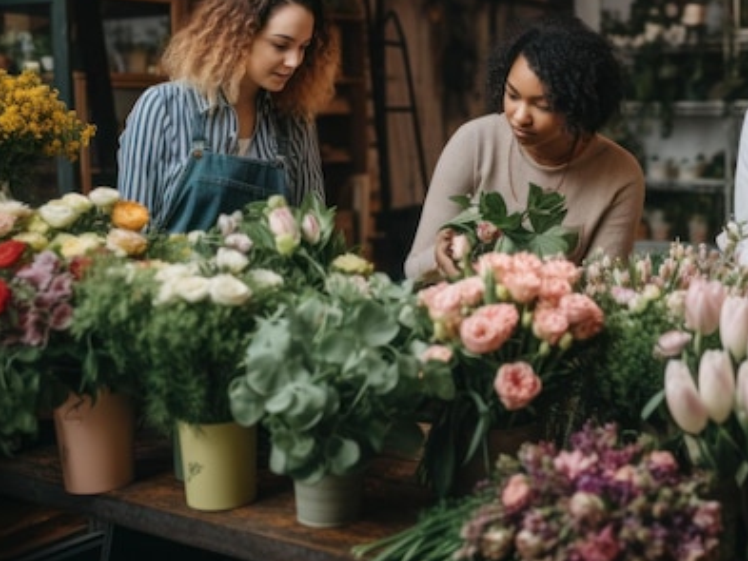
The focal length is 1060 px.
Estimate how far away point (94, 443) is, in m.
1.56
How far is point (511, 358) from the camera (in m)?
1.35
